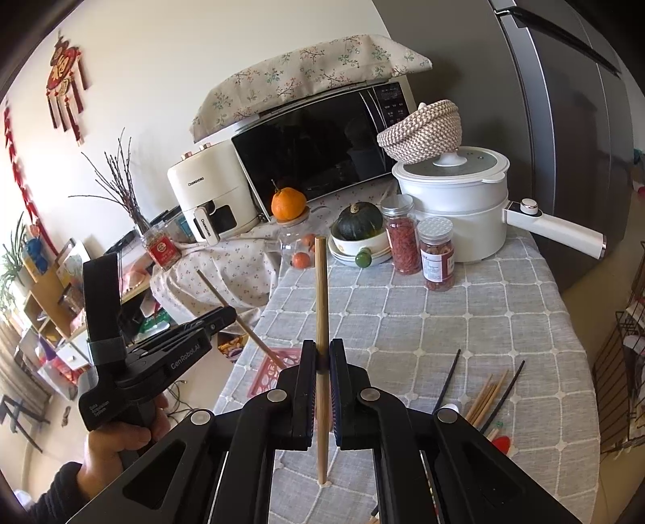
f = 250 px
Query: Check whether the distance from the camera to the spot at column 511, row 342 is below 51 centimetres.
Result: yes
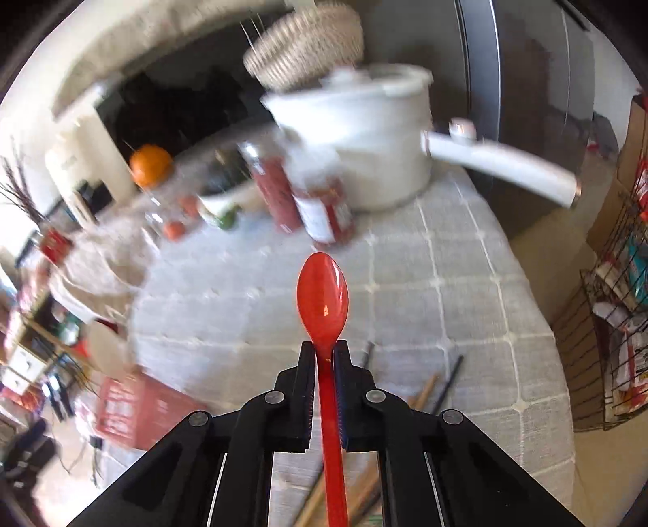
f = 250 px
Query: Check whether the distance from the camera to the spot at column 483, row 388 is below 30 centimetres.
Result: yes
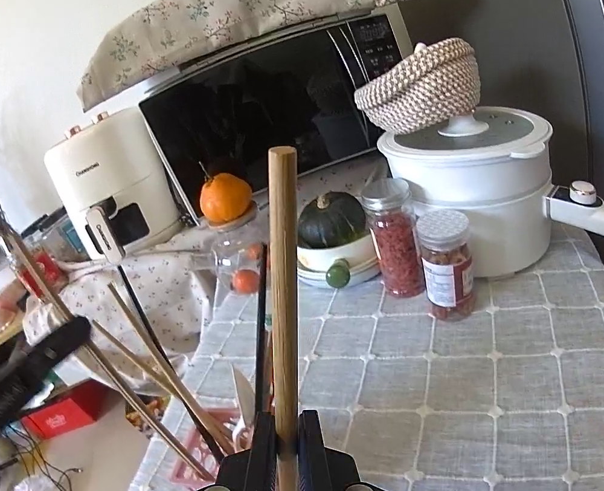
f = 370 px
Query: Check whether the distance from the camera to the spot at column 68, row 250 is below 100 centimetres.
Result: yes
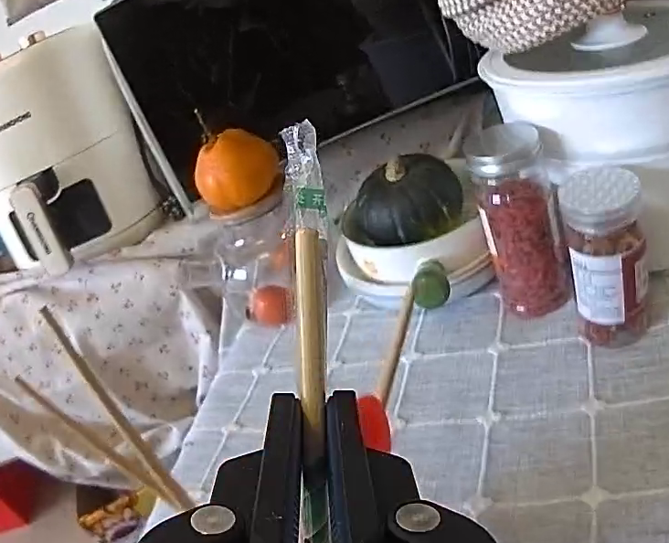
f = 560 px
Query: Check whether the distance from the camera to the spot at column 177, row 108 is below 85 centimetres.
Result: yes
